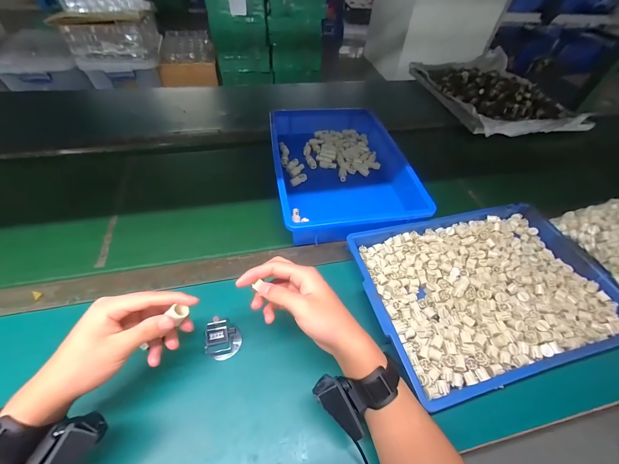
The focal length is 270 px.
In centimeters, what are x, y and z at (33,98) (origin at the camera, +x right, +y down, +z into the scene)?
(-150.9, -73.2, 150.0)

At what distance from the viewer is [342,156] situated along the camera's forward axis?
28.31 inches

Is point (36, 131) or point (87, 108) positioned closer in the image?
point (36, 131)

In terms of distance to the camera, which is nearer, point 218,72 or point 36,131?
point 36,131

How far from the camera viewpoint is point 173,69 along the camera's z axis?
1870 millimetres

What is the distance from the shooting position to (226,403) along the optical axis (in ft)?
1.210

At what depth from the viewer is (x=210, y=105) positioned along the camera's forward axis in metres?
2.047

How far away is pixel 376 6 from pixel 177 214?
2558 millimetres

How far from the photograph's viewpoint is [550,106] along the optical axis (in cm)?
87.9

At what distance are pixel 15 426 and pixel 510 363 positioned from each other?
56.3 centimetres

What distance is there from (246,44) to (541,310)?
2.197 meters

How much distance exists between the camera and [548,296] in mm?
482

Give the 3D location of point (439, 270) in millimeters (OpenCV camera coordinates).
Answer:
(235, 70, 496)

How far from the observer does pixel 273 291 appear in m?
0.323

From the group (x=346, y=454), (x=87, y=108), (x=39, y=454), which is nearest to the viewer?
(x=39, y=454)

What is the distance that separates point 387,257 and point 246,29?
2000 millimetres

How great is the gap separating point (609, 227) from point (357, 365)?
1.707 ft

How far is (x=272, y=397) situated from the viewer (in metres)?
0.375

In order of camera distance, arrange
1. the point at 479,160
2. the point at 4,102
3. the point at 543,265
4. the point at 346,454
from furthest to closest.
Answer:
the point at 4,102
the point at 479,160
the point at 543,265
the point at 346,454

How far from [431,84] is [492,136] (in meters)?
0.337

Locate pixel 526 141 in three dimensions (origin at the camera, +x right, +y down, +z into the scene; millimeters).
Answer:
(639, -266, 806)

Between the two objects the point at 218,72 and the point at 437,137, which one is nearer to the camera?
the point at 437,137

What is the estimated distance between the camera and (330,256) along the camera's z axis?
539 millimetres
